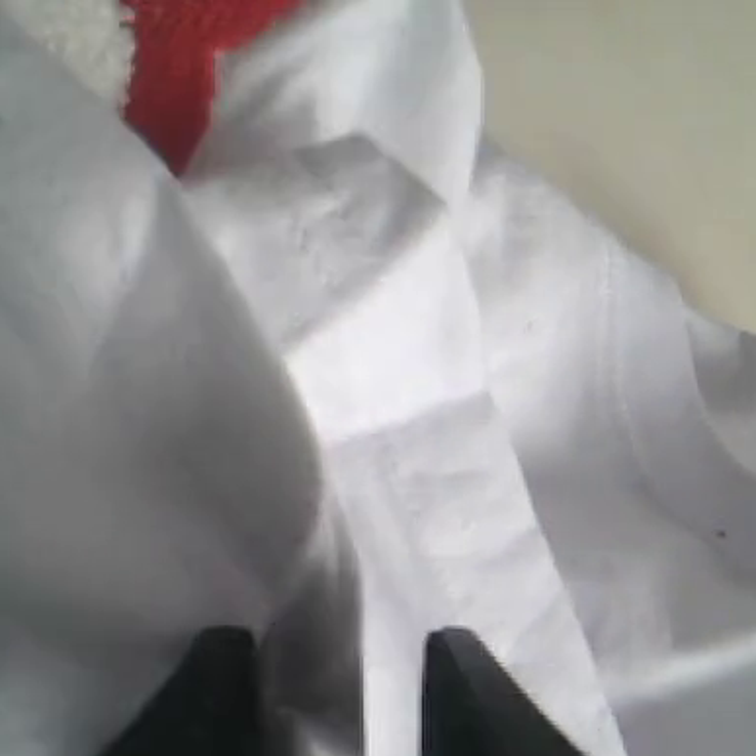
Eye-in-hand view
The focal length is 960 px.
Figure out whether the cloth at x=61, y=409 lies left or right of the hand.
left
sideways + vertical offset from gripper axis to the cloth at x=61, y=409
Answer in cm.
left by 3.7 and up by 3.2
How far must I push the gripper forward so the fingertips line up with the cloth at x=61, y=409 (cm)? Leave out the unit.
2.0
